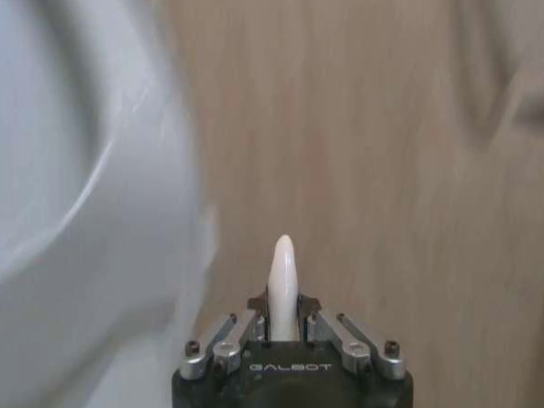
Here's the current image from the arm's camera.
Input: Looking at this photo, what's the depth of the toilet brush at 282,285, in millimetres? Leave out the unit.
Output: 204
Input: Tell me the distance from the camera to point 283,299. (in millimetres) Leave out the unit.
Output: 200
Input: What depth would a depth sensor at the camera report for point 439,164, in millimetres? Leave out the unit.
Output: 398
